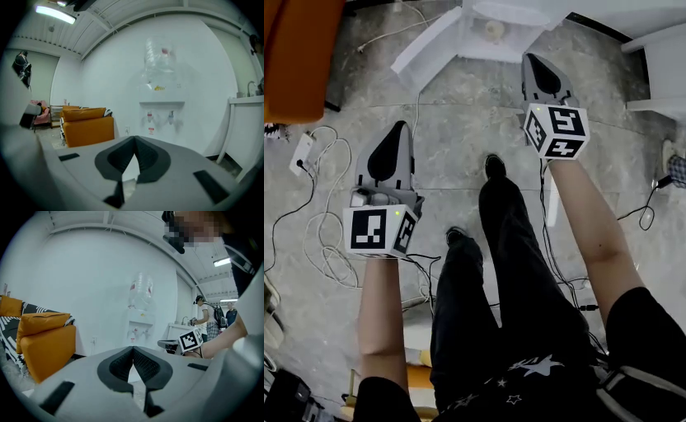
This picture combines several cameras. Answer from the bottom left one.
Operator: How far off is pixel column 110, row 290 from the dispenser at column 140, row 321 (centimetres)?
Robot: Approx. 61.2 centimetres.
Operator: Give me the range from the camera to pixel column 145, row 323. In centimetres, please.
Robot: Approx. 56.1 centimetres.
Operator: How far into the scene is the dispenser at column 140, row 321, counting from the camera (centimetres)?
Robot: Approx. 53.9 centimetres.
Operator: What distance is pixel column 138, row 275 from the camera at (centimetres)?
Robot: Approx. 63.5 centimetres.
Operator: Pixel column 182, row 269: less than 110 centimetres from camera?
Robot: No.
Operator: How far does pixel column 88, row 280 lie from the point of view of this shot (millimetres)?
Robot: Approx. 694 millimetres.
